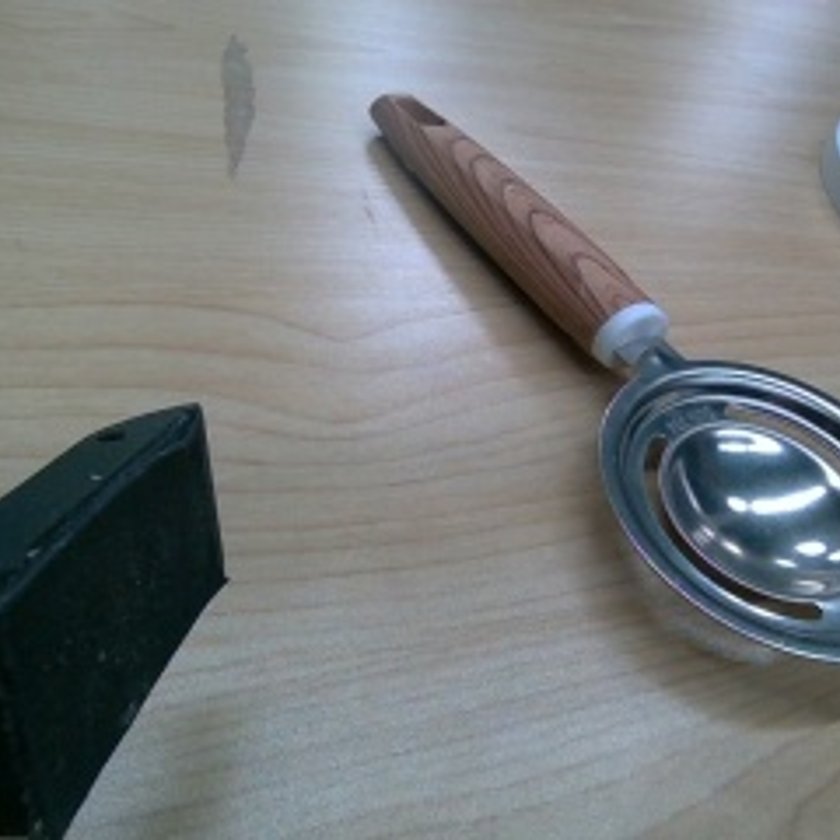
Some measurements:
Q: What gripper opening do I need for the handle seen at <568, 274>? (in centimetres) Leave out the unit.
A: 1.9
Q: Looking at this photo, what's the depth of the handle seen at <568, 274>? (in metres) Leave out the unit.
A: 0.176
